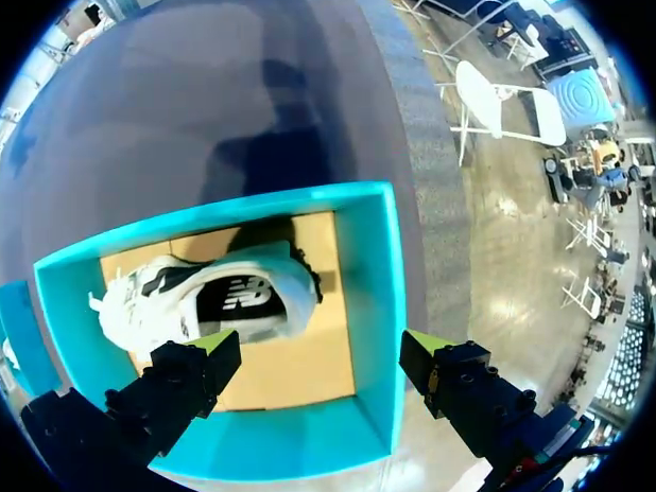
Query: Kindly provide the distance between the surface at (x=390, y=222) and the white shoe at pixel (x=208, y=302).
[A] 11.7 centimetres
[B] 19.5 centimetres
Result: [B] 19.5 centimetres
Query: From the camera, how far is the white shoe at pixel (x=208, y=302)?
[A] 10.2 centimetres
[B] 20.9 centimetres
Result: [B] 20.9 centimetres
Query: At what distance from the camera does the surface at (x=241, y=183) appear?
[A] 46.1 centimetres
[B] 7.3 centimetres
[C] 24.9 centimetres
[D] 13.5 centimetres
Result: [C] 24.9 centimetres
Query: What's the distance between the surface at (x=463, y=388) and the surface at (x=438, y=207)?
[A] 58.0 centimetres
[B] 31.2 centimetres
[C] 16.8 centimetres
[D] 9.0 centimetres
Result: [B] 31.2 centimetres
Query: does the surface at (x=345, y=142) sit closer to the lens than the surface at (x=270, y=261) does
[A] Yes
[B] No
Result: [B] No
Query: Check which of the surface at (x=438, y=207) and the surface at (x=390, y=222) is farther from the camera.
[A] the surface at (x=390, y=222)
[B] the surface at (x=438, y=207)
Result: [B] the surface at (x=438, y=207)
Query: Estimate the distance between the camera and the surface at (x=463, y=388).
[A] 24.2 centimetres
[B] 5.0 centimetres
[C] 8.5 centimetres
[D] 14.3 centimetres
Result: [B] 5.0 centimetres
Query: What's the depth to the surface at (x=183, y=88)?
[A] 21.5 centimetres
[B] 33.7 centimetres
Result: [A] 21.5 centimetres
